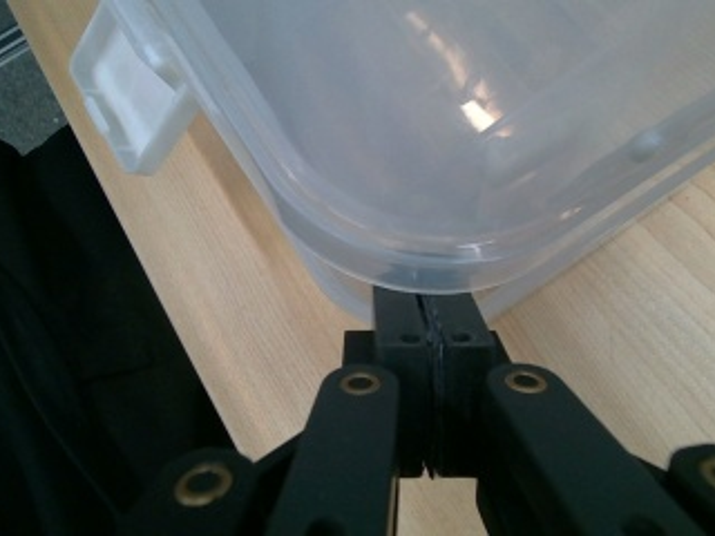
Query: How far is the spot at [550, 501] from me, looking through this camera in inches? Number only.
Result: 2.0
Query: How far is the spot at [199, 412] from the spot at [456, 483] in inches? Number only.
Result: 6.4
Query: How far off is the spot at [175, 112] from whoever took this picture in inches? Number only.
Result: 7.1
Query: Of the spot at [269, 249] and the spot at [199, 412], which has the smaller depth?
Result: spot at [269, 249]
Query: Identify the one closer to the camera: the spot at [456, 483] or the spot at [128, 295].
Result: spot at [456, 483]
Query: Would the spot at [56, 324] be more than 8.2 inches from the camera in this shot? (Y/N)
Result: Y.
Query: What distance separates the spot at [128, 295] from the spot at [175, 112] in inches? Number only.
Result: 6.6
